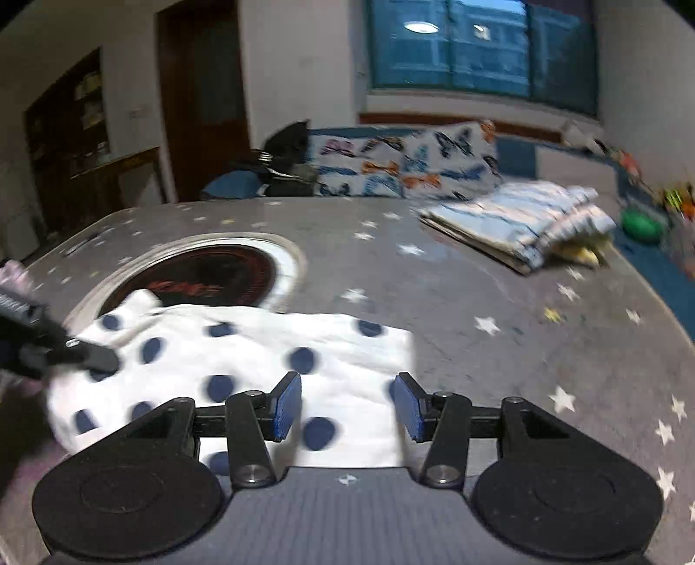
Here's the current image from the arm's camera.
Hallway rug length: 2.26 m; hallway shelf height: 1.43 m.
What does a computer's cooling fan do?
It moves air to carry heat away from the computer's parts.
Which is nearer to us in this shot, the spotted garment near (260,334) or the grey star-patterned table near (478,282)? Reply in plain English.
The spotted garment sits closer.
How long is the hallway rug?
The hallway rug is 2.26 m long.
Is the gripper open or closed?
Open
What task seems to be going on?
Folding or handling a cloth
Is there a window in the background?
Yes, there is a window in the background.
